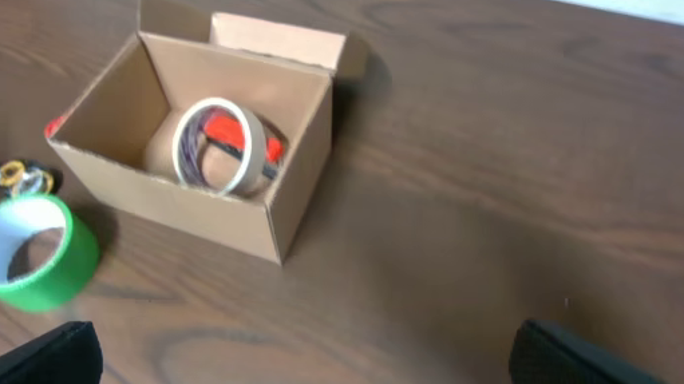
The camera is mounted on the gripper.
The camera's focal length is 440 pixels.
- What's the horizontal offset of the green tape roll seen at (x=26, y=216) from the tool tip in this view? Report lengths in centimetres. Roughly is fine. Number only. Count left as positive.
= +25
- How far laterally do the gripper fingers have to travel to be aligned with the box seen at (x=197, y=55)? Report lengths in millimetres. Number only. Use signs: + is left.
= +99
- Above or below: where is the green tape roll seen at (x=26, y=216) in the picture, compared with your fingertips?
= above
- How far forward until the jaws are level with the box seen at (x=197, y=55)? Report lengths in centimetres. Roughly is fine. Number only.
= 34
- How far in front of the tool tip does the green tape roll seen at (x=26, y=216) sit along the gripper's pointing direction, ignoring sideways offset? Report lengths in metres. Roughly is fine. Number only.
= 0.27
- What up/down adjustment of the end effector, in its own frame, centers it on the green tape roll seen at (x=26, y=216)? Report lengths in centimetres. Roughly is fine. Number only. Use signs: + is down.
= +10
